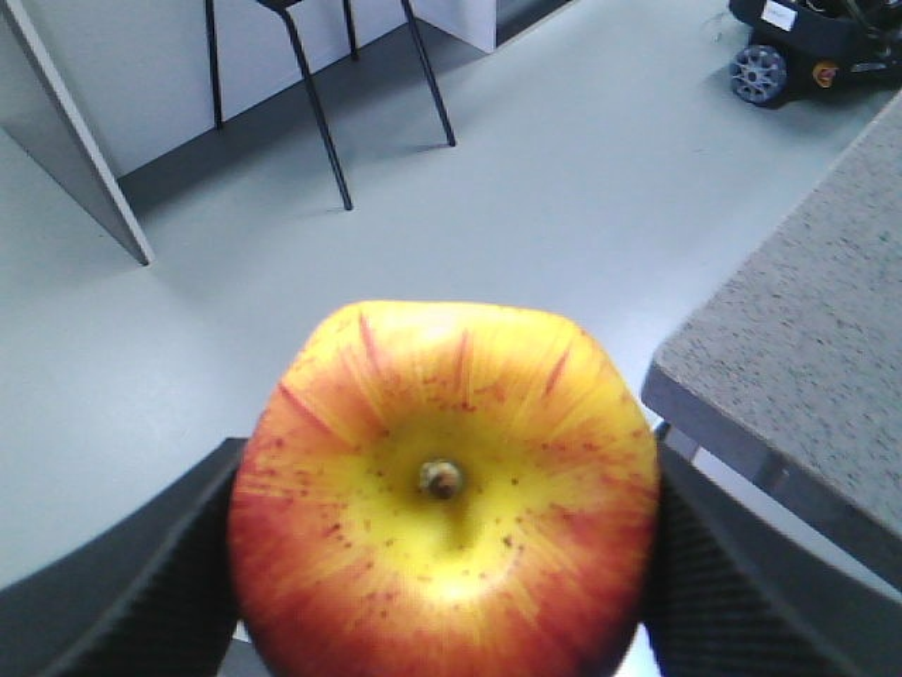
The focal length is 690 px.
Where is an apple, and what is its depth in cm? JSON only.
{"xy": [443, 511], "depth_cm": 9.9}
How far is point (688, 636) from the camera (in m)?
0.087
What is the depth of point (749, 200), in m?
1.678
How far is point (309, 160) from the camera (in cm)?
180.9
